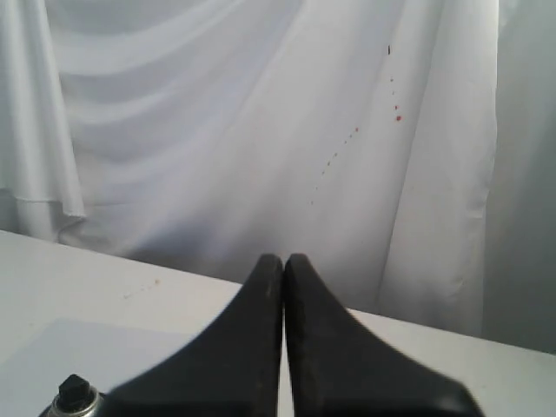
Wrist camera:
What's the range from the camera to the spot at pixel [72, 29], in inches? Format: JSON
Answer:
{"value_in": 36.4}
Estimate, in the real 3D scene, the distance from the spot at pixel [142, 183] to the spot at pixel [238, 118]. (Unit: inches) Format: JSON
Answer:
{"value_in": 11.4}
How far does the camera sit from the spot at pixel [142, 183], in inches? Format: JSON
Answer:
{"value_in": 39.2}
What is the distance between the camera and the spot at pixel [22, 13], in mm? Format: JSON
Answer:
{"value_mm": 878}
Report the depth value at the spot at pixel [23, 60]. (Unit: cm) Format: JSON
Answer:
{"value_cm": 89.9}
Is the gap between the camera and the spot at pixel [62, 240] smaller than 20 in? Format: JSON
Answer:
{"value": false}
